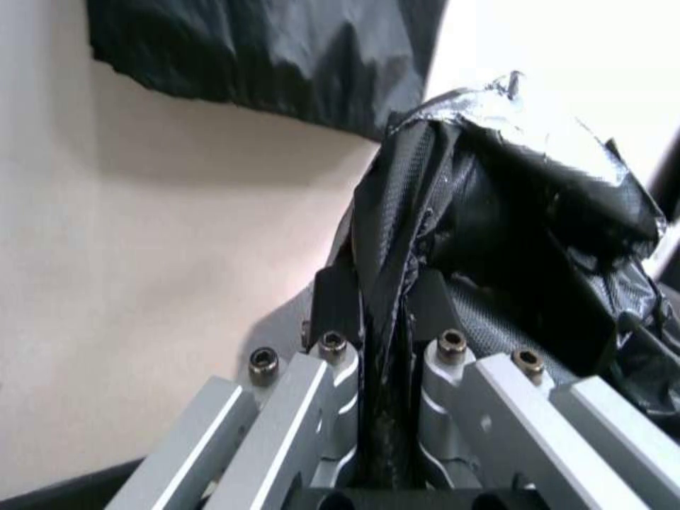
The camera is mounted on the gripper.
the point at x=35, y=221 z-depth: 256 mm.
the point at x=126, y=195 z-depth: 284 mm.
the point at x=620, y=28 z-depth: 572 mm.
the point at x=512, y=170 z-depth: 138 mm.
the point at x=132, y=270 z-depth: 310 mm.
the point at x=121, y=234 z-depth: 293 mm.
